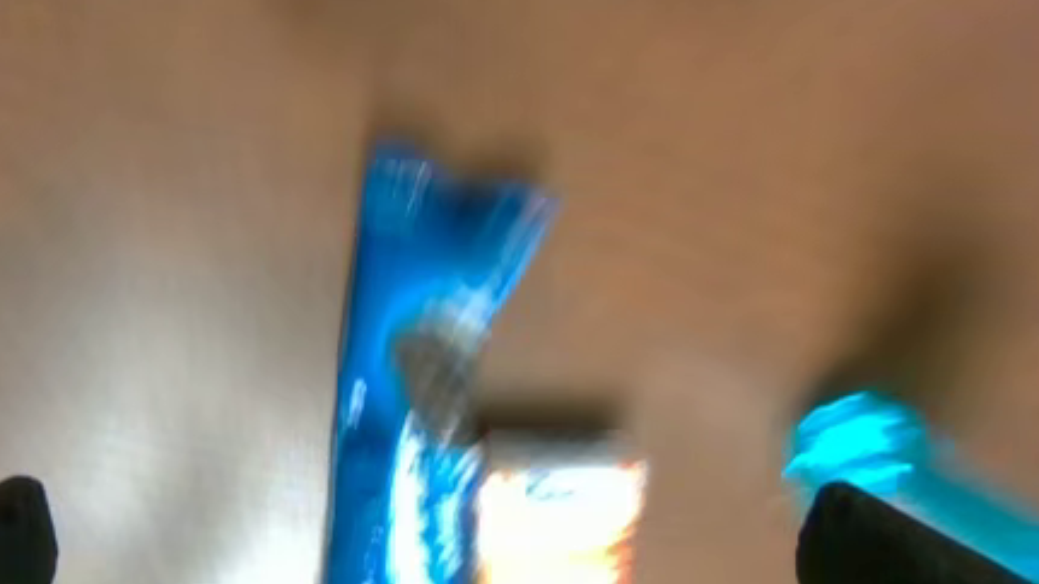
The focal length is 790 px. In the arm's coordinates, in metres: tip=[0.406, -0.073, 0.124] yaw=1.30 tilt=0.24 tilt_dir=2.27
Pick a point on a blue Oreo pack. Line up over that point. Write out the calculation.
Blue Oreo pack: pixel (449, 235)
Where the gripper would land: (353, 244)
Offset right in the image ≈ 0.027 m
Offset up in the image ≈ 0.002 m
Image right, in the arm's axes = (cos(yaw), sin(yaw)) = (cos(1.30), sin(1.30)) = (0.267, 0.964)
Image up, in the arm's axes = (-sin(yaw), cos(yaw)) = (-0.964, 0.267)
Move = offset right × image right + offset up × image up = 0.027 × (0.267, 0.964) + 0.002 × (-0.964, 0.267) = (0.005, 0.027) m
Goal = tip + move = (0.406, -0.073) + (0.005, 0.027) = (0.411, -0.046) m
Length of the move = √(0.005² + 0.027²) = 0.027 m
Lined up already (within 0.02 m)? 0.027 ≥ 0.02, so no
